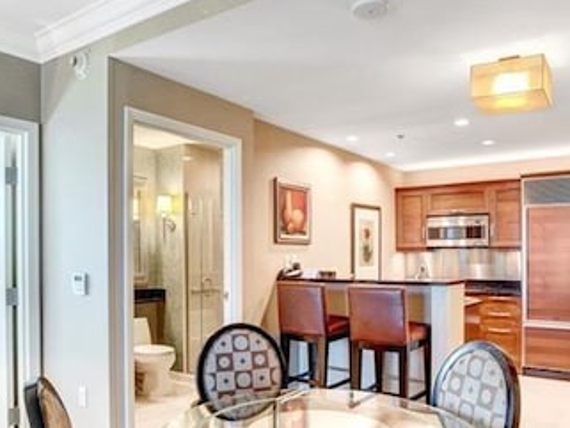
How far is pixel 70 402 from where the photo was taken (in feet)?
10.2

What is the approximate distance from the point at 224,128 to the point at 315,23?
1.37 meters

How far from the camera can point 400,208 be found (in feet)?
22.0

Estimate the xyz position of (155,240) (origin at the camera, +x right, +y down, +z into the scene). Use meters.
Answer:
(-1.40, 0.31, 5.69)

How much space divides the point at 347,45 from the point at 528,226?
347 cm

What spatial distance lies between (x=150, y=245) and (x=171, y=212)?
0.47 m

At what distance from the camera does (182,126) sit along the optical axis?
137 inches

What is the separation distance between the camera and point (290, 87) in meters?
3.64

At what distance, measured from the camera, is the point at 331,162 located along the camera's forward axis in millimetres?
5443

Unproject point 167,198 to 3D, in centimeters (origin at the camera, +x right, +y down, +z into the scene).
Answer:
(-124, -15, 564)

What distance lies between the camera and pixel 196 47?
2939mm

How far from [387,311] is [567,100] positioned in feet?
6.74

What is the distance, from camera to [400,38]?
2839mm

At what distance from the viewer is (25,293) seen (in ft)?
10.6

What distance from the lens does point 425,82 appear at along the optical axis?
11.6 feet

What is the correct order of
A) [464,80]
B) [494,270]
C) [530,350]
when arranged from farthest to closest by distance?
[494,270] → [530,350] → [464,80]

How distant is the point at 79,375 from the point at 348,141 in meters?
3.36

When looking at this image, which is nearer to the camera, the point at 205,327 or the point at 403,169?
the point at 205,327

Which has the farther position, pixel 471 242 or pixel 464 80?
pixel 471 242

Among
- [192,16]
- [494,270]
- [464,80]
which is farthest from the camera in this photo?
[494,270]

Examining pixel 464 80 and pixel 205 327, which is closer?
pixel 464 80

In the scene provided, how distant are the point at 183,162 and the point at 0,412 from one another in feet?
9.82

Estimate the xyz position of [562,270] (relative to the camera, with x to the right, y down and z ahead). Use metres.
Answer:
(2.76, 0.58, 5.15)
